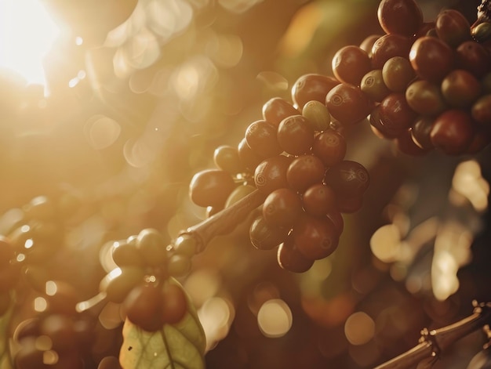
From the coffee cherry near <211, 187> to the fruit stalk near <223, 220> it is 2.9cm.
The depth of the coffee cherry near <211, 187> is 27.1cm.
The scene depth at the cluster of coffee cherries near <289, 176> is 25.0cm.
In camera coordinates, the fruit stalk near <223, 220> has a depth of 24.4cm.
From point <319, 243> to the cluster of coffee cherries near <289, 176> it is 2.3cm.
From where the picture was taken, point <163, 255> is about 24.9cm away.
